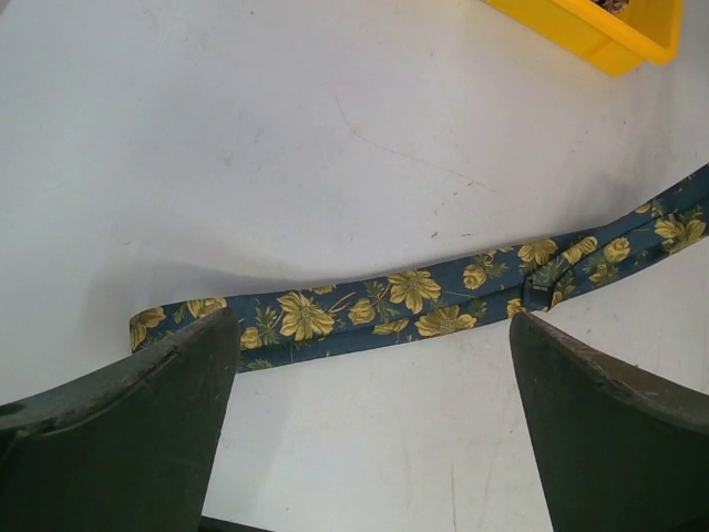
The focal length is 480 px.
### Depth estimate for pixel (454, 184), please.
around 41.6 cm

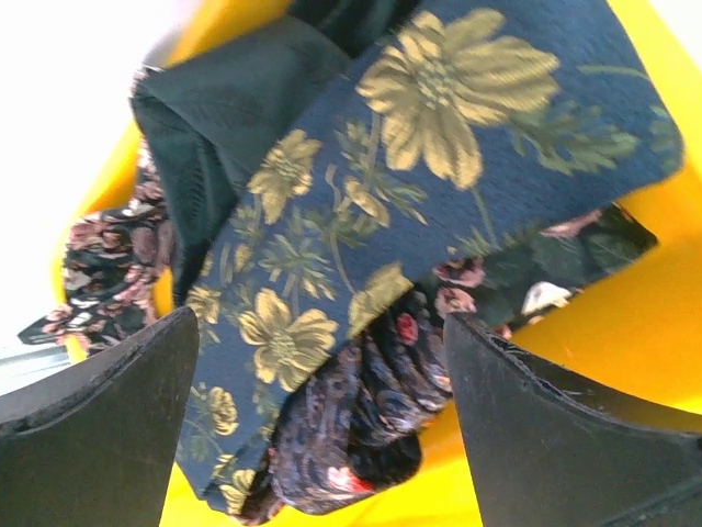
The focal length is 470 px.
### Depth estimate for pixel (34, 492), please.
around 6.3 cm

